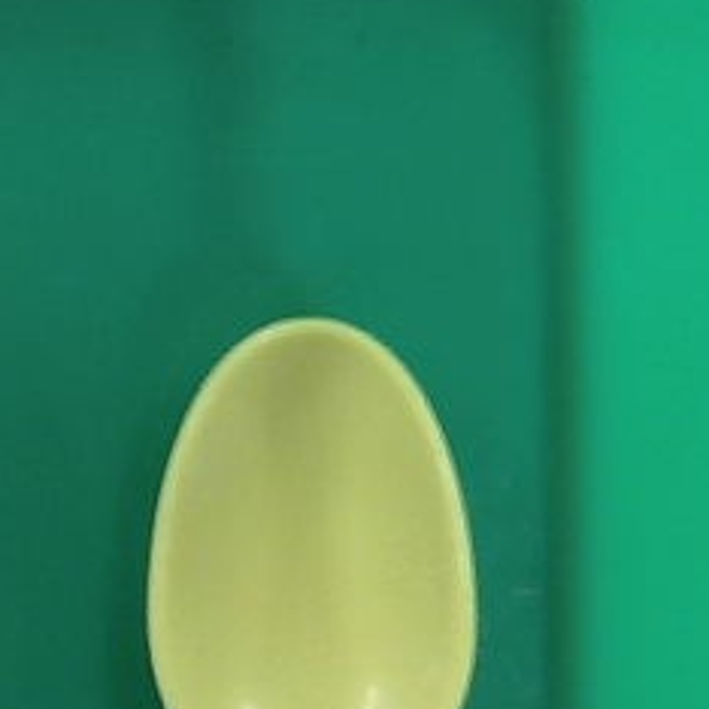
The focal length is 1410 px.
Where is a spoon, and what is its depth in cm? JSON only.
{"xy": [313, 616], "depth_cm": 14.3}
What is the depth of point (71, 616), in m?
0.155
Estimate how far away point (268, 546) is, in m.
0.144
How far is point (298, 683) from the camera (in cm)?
14.1
